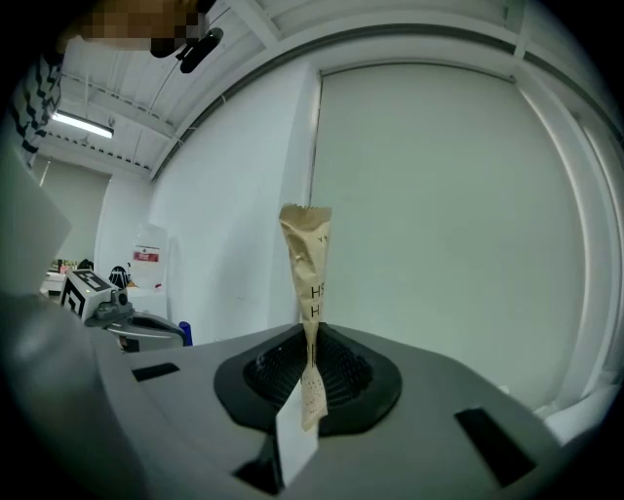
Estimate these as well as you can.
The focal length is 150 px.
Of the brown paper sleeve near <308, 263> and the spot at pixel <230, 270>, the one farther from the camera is the spot at pixel <230, 270>.
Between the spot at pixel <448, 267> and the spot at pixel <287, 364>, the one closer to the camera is the spot at pixel <287, 364>.
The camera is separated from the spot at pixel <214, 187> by 67.2 cm.
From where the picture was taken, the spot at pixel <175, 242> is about 84.0 cm away.
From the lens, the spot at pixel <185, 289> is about 69.1 cm away.
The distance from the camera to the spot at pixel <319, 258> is 9.1 cm.
